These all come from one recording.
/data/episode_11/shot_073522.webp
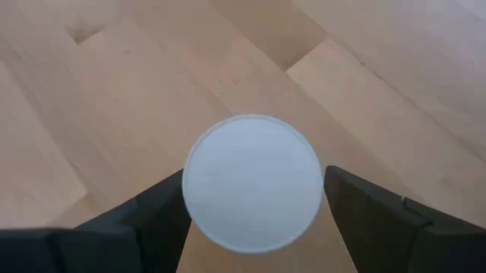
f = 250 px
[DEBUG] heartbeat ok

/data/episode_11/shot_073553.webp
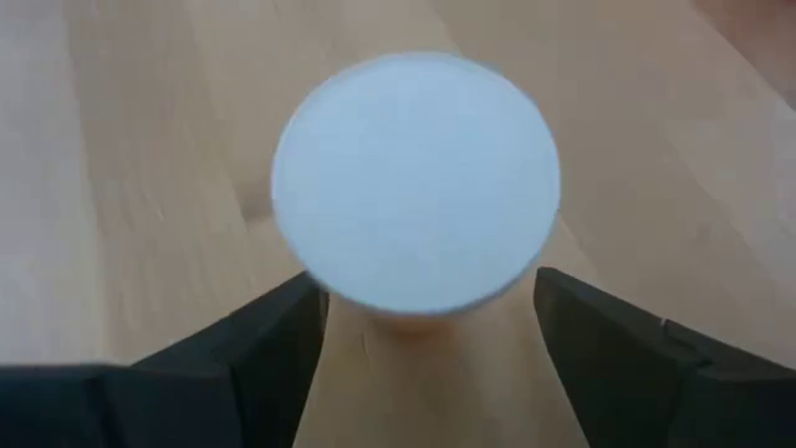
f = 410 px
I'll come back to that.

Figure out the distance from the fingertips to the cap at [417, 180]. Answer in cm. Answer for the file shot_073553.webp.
approx 4.6 centimetres
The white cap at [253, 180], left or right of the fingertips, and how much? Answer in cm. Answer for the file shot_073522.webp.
Roughly 0.7 centimetres to the left.
